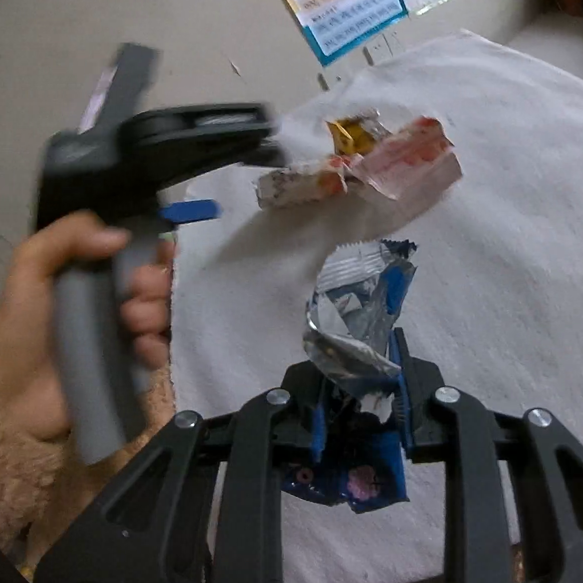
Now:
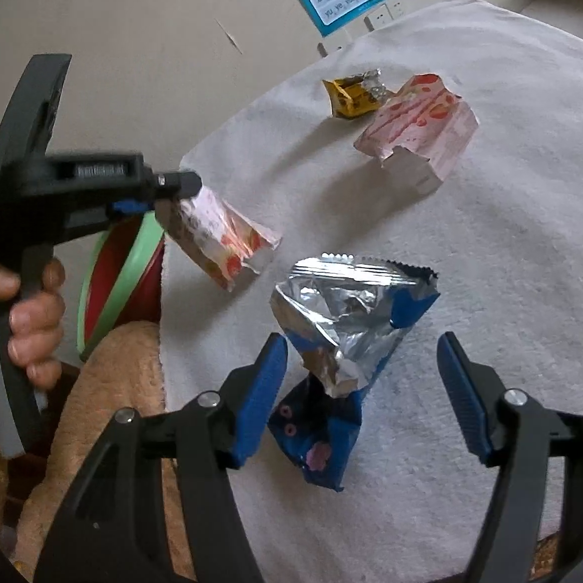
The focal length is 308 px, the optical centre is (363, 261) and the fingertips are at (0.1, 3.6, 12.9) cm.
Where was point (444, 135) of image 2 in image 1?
[435, 174]
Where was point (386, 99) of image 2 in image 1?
[384, 139]
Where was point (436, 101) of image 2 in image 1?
[430, 144]
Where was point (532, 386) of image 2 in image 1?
[513, 401]
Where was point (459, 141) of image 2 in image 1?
[449, 181]
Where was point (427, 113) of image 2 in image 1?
[421, 154]
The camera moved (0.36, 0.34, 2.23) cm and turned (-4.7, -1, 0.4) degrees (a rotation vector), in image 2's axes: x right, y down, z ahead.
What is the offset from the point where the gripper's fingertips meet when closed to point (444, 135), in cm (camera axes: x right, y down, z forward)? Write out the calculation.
In image 1: (435, 174)
Lens distortion: too large to triangulate
Depth by eye ≈ 18.4 cm
Right of the camera ≈ 5.3 cm
Down from the camera ≈ -8.2 cm
Offset = (right, down, depth) - fingertips = (5.3, -8.2, 18.4) - (0.1, 3.6, 12.9) = (5.2, -11.8, 5.5) cm
Between the fingers? no
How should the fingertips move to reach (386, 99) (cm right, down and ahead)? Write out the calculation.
In image 1: (384, 139)
Lens distortion: too large to triangulate
Depth by eye ≈ 24.7 cm
Right of the camera ≈ 2.1 cm
Down from the camera ≈ -14.5 cm
Offset = (right, down, depth) - fingertips = (2.1, -14.5, 24.7) - (0.1, 3.6, 12.9) = (2.0, -18.1, 11.8) cm
Between the fingers? no
